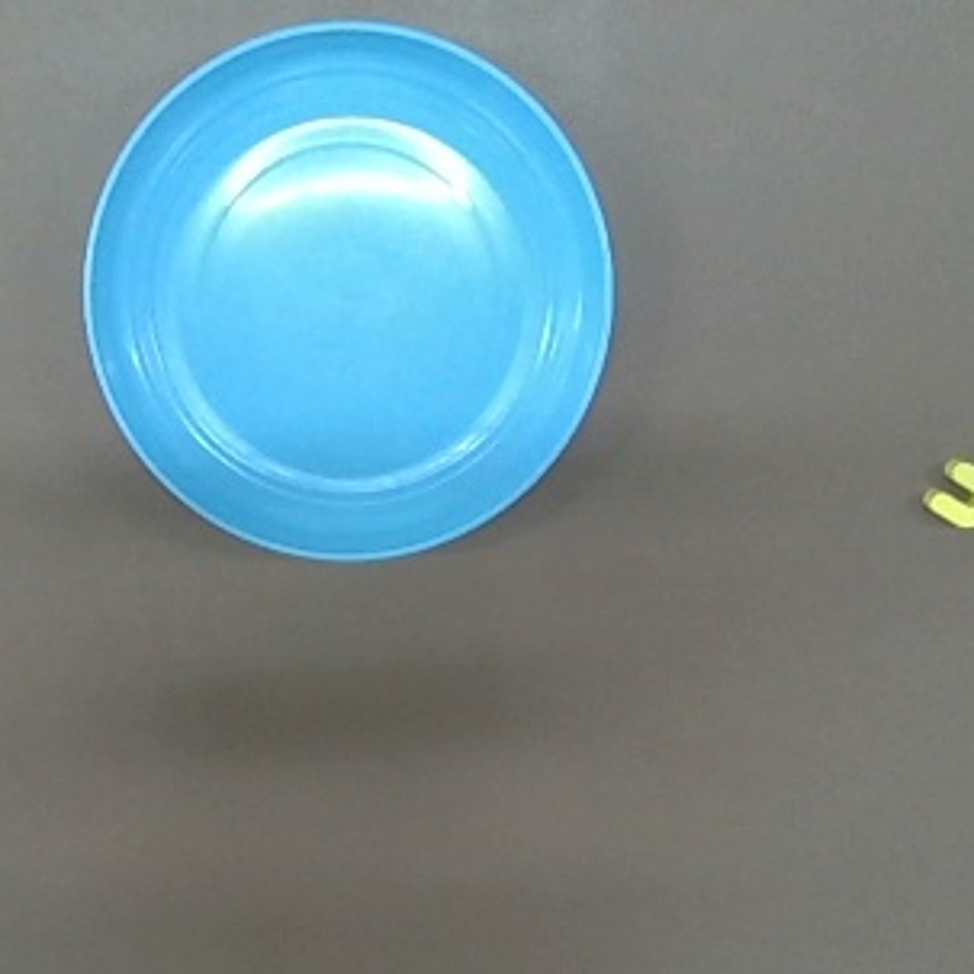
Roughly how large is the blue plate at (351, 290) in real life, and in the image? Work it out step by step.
Actual size: about 19.8 cm
Opposite edges: (348, 24), (348, 560)
Size in the image = 560 - 24 = 536 px
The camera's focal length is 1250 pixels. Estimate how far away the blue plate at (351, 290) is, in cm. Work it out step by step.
Depth = focal length * actual size / size in the image = 1250 * 19.8 / 536 = 46.2 cm
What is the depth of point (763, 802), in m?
0.542
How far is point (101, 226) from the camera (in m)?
0.464
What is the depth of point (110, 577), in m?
0.522
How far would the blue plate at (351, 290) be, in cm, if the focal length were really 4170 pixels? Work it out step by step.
Depth = focal length * actual size / size in the image = 4170 * 19.8 / 536 = 154.0 cm
